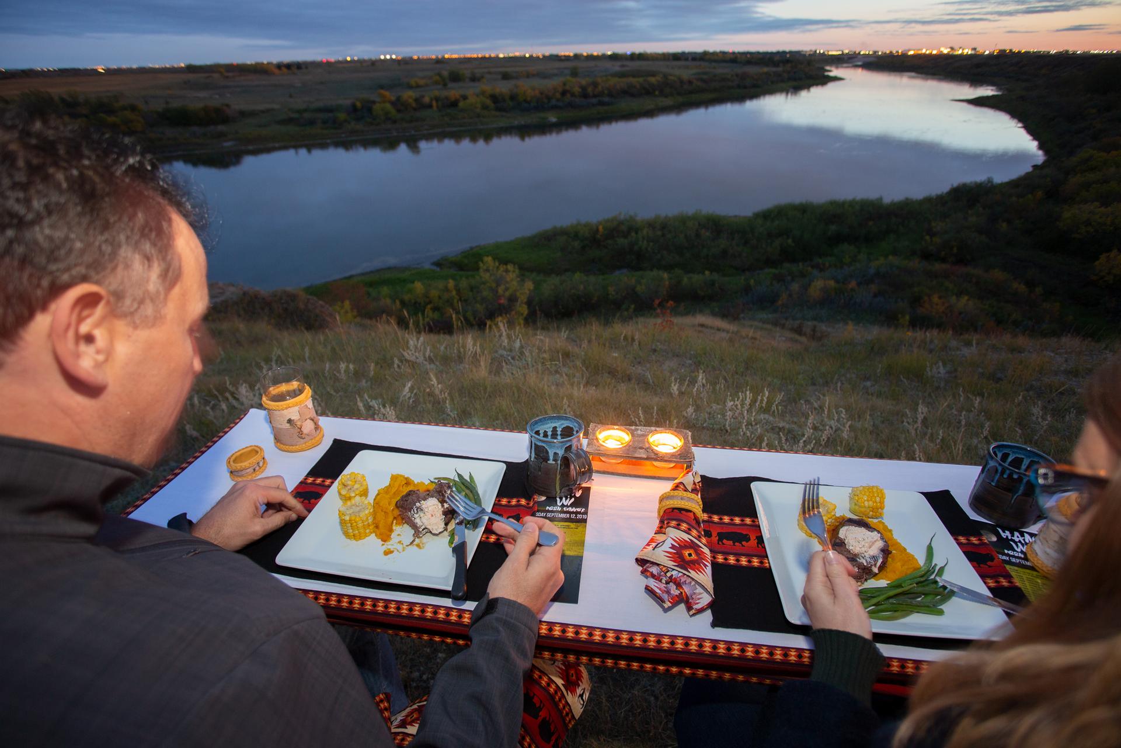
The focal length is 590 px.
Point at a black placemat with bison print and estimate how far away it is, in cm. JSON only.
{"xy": [758, 579], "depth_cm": 72.4}
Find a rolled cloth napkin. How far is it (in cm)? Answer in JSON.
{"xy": [678, 550], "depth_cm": 71.3}
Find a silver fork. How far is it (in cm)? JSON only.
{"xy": [479, 512], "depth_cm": 79.0}
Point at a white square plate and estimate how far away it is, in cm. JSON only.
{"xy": [904, 528], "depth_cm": 79.8}
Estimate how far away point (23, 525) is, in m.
0.417
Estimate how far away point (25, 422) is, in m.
0.455
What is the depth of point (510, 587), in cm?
66.5
